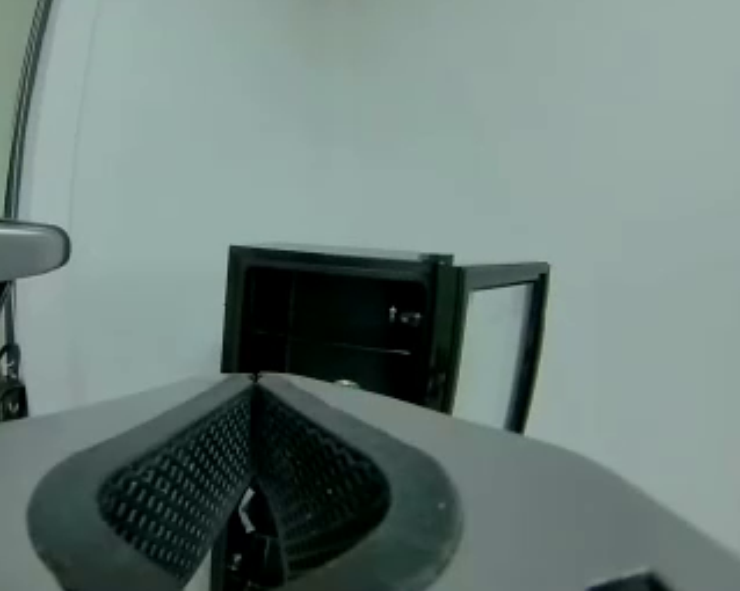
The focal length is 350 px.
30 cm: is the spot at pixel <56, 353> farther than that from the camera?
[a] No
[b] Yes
b
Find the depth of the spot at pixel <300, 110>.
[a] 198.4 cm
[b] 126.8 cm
b
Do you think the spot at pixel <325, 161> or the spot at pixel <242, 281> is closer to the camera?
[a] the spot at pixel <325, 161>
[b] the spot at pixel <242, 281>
b
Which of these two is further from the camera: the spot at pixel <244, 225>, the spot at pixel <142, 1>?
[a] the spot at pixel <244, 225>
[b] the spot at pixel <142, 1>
a
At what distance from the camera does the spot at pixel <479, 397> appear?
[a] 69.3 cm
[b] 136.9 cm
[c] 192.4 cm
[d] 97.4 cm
a
